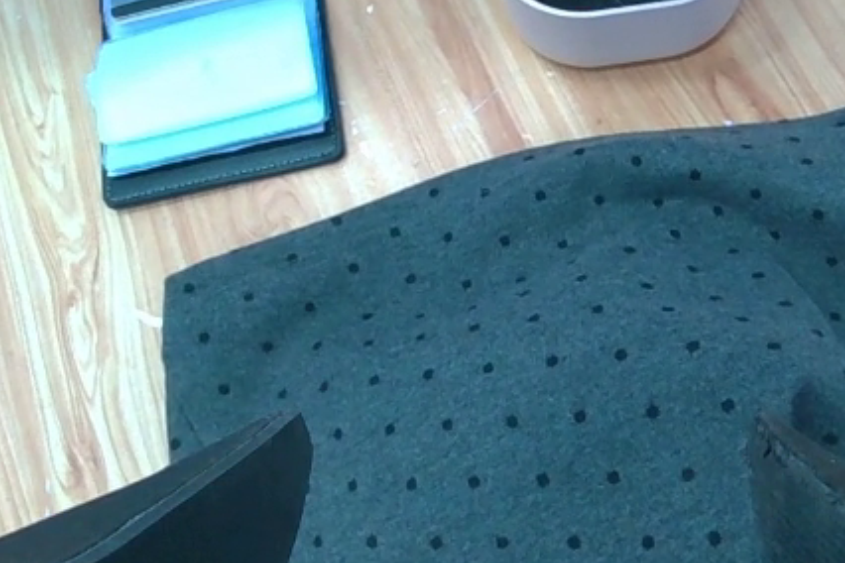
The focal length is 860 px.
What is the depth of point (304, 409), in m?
0.313
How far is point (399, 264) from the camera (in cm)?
34.1
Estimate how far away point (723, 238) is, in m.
0.324
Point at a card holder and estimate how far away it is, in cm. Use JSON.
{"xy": [211, 84], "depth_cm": 35.5}
